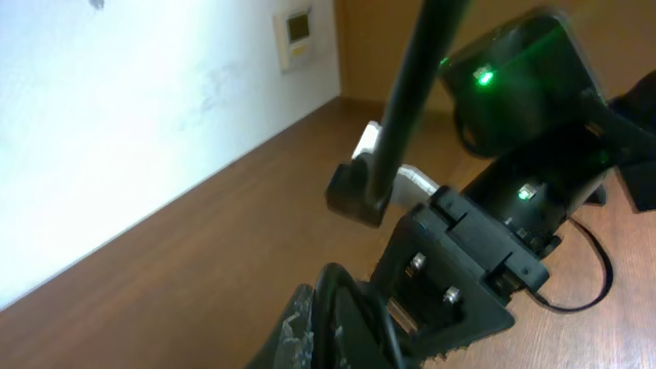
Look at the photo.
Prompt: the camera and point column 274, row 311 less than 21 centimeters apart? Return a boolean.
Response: false

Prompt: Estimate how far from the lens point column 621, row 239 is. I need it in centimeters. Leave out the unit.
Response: 45.7

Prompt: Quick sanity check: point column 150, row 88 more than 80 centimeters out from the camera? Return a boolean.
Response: false

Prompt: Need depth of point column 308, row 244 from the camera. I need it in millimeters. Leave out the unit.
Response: 500

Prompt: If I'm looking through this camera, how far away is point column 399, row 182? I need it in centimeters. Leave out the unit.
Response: 21.4

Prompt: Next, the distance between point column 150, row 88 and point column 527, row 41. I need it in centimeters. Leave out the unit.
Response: 54.2

